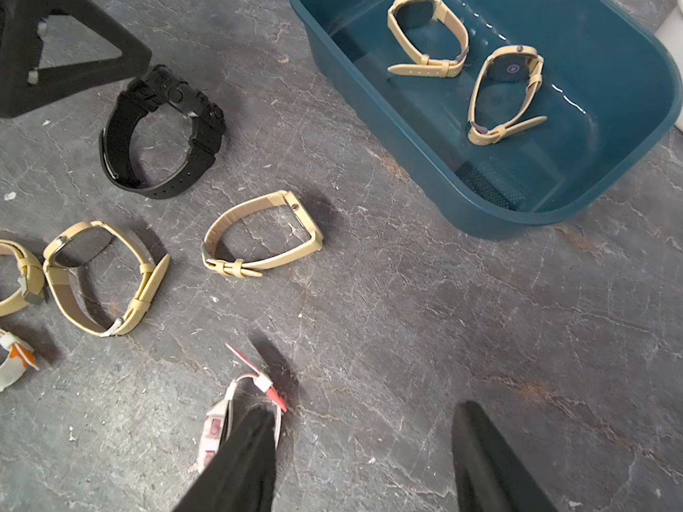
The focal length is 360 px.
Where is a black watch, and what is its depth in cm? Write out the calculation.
Position in the image: (157, 89)
Edge pixels: (123, 188), (194, 89)
Span in pixels = sqrt((194 - 123)^2 + (188 - 89)^2) = 122 px
Real span: about 8.3 cm
Depth = focal length * real span / span in pixels = 360 * 8.3 / 122 = 24.5 cm
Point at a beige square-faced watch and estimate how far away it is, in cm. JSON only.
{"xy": [244, 270], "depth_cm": 22.8}
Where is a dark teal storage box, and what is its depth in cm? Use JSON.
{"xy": [609, 98], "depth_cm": 25.9}
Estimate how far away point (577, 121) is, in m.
0.278
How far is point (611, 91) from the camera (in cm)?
25.6
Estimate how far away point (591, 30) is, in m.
0.250
